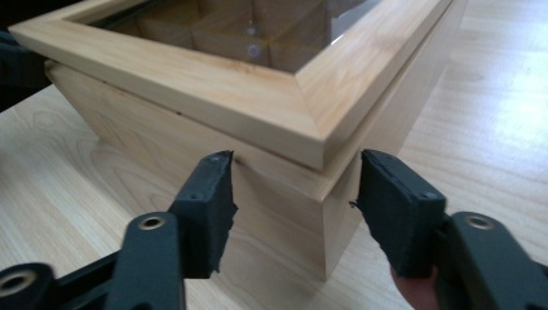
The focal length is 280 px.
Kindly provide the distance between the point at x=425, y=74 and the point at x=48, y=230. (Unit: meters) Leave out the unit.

0.268

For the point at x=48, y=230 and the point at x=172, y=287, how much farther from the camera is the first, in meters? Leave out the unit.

0.145

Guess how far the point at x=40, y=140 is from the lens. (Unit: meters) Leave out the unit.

0.267

